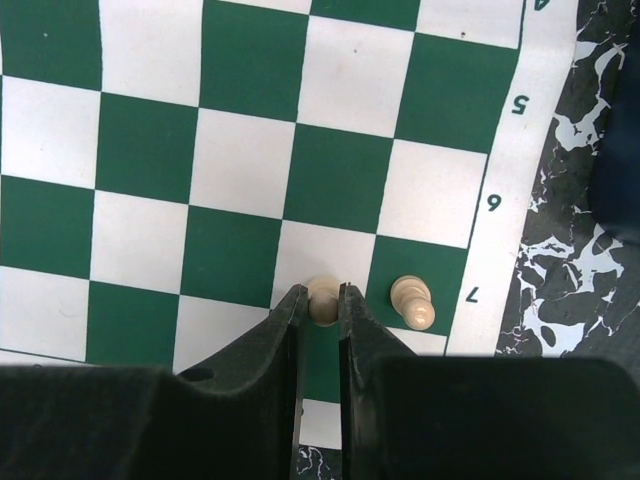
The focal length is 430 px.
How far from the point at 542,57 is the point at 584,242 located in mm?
72

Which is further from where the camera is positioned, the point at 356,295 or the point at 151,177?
the point at 151,177

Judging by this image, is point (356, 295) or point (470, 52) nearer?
point (356, 295)

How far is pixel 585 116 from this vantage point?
0.157m

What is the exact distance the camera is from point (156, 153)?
169 millimetres

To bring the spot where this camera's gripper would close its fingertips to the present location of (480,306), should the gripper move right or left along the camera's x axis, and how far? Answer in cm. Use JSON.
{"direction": "right", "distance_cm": 6.4}

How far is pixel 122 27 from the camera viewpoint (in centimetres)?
16.1

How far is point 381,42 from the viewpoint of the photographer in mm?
155

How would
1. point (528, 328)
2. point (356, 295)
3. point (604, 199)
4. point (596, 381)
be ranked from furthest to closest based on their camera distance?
1. point (528, 328)
2. point (604, 199)
3. point (356, 295)
4. point (596, 381)

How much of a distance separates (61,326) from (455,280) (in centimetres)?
16.3

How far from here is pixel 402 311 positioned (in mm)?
153

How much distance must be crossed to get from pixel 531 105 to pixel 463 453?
0.509 feet

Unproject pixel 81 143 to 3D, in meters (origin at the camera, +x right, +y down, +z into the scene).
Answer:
(-0.090, -0.037, 0.170)

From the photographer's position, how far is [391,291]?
0.170m

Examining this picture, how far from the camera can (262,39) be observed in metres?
0.158

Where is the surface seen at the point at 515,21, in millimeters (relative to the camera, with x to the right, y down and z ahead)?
(70, -78, 151)

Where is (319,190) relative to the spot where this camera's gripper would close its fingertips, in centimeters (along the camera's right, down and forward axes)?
(-0.1, -3.8, 1.7)

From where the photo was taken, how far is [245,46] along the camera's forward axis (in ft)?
0.521

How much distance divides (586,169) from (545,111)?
0.029 meters

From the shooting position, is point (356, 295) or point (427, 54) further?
point (427, 54)

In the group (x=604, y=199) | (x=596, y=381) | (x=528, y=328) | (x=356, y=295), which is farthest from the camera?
(x=528, y=328)

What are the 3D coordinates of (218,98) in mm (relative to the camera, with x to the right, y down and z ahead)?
(-37, -52, 163)

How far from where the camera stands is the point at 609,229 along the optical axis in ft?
0.519

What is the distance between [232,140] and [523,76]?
0.109m

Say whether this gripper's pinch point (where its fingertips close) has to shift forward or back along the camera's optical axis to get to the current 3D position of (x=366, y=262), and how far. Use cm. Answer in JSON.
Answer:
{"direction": "forward", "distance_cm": 2.1}

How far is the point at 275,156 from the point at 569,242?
0.120 meters

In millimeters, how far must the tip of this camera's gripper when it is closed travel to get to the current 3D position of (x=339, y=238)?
29
